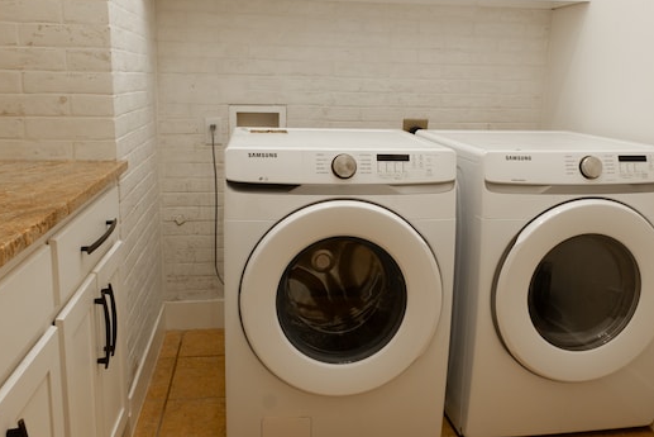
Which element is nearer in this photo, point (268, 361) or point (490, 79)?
point (268, 361)

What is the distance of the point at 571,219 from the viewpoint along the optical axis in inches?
65.2

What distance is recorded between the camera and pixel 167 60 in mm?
2371

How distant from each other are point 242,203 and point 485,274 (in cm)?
72

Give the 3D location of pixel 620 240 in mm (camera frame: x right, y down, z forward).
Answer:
(845, 62, 1705)

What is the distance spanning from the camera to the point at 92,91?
1659 millimetres

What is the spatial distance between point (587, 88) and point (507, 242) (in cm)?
97

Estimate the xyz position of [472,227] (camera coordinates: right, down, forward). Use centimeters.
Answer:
(43, 3, 173)

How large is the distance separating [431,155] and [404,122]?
0.98 meters

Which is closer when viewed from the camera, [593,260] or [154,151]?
[593,260]

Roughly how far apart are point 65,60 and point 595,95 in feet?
6.08

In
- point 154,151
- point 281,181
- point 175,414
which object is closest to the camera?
point 281,181

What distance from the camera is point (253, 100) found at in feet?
8.05

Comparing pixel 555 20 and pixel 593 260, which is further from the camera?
pixel 555 20

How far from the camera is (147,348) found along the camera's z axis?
7.25 feet

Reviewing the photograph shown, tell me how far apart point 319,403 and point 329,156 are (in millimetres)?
723

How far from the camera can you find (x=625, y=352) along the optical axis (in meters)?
1.79

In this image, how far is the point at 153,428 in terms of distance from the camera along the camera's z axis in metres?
1.93

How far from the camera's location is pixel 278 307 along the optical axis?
1660 millimetres

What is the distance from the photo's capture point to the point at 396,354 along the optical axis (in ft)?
5.51

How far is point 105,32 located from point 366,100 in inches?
47.1

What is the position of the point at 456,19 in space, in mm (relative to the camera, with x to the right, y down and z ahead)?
(551, -849, 2505)

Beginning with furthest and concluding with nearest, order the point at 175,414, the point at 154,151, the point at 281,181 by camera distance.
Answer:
the point at 154,151
the point at 175,414
the point at 281,181
